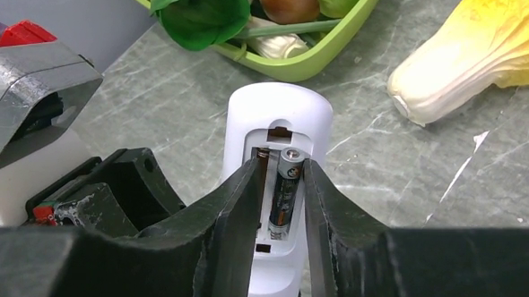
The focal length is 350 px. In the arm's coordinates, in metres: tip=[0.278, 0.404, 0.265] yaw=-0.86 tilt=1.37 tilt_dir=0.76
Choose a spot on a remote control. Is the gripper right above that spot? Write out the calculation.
Remote control: pixel (278, 113)
Where the gripper would land: (280, 167)
Offset right in the image ≈ 0.003 m
Offset up in the image ≈ 0.017 m
Image right, in the arm's axes = (cos(yaw), sin(yaw)) = (cos(-0.86), sin(-0.86)) = (0.652, -0.758)
Image up, in the arm's axes = (-sin(yaw), cos(yaw)) = (0.758, 0.652)
Move = offset right × image right + offset up × image up = 0.003 × (0.652, -0.758) + 0.017 × (0.758, 0.652) = (0.015, 0.009) m
Target = tip + move = (0.278, 0.404) + (0.015, 0.009) = (0.293, 0.413) m
Length of the move = √(0.015² + 0.009²) = 0.017 m
Lined up (within 0.02 m)? 0.017 < 0.02, so yes
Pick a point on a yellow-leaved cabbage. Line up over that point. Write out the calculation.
Yellow-leaved cabbage: pixel (484, 37)
Where the gripper would land: (280, 167)
Offset right in the image ≈ 0.158 m
Offset up in the image ≈ 0.187 m
Image right, in the arm's axes = (cos(yaw), sin(yaw)) = (cos(-0.86), sin(-0.86)) = (0.652, -0.758)
Image up, in the arm's axes = (-sin(yaw), cos(yaw)) = (0.758, 0.652)
Move = offset right × image right + offset up × image up = 0.158 × (0.652, -0.758) + 0.187 × (0.758, 0.652) = (0.245, 0.002) m
Target = tip + move = (0.278, 0.404) + (0.245, 0.002) = (0.523, 0.406) m
Length of the move = √(0.245² + 0.002²) = 0.245 m
Lined up before moving (within 0.02 m)? 0.245 ≥ 0.02, so no
